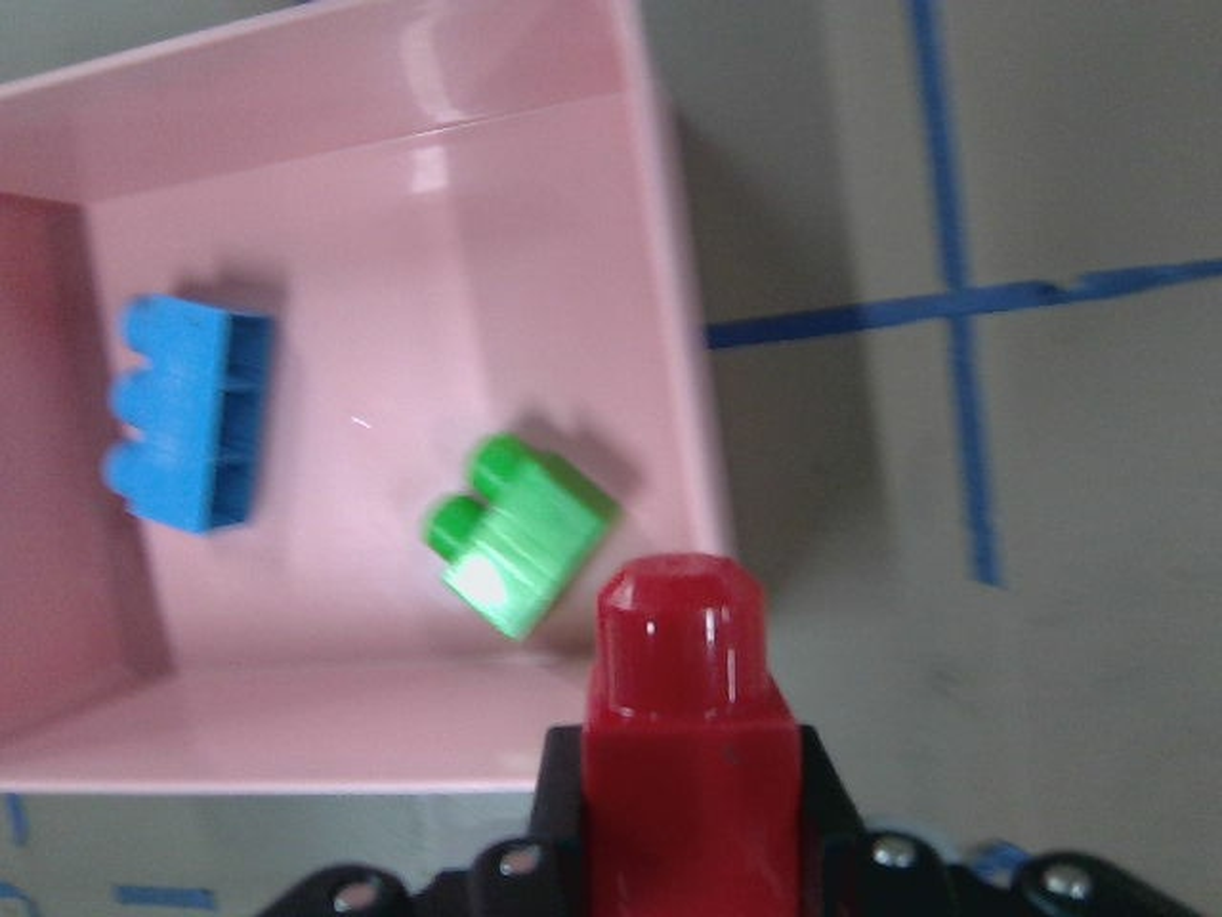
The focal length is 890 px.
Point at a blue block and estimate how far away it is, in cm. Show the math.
Pixel: (193, 405)
Endpoints: (171, 523), (200, 303)
Apparent size = sqrt((200 - 171)^2 + (523 - 303)^2) = 222 px
Actual size: about 9.2 cm
Depth = focal length * actual size / apparent size = 890 * 9.2 / 222 = 36.9 cm
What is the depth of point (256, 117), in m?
0.32
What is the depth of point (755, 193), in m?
0.33
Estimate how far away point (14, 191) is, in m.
0.36
